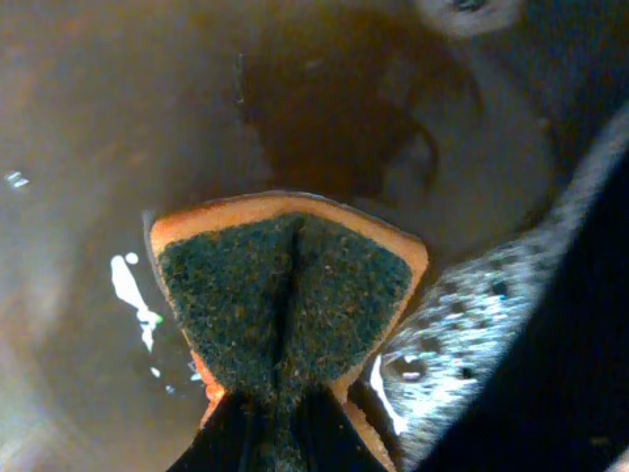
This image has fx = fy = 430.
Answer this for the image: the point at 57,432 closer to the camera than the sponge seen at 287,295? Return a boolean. False
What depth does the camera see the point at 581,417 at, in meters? Around 0.113 meters
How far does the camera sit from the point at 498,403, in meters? Around 0.112 meters
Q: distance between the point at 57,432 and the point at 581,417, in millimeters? Around 140 millimeters
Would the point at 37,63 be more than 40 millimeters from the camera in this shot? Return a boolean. True
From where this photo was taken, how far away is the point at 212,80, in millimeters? Around 86 millimeters
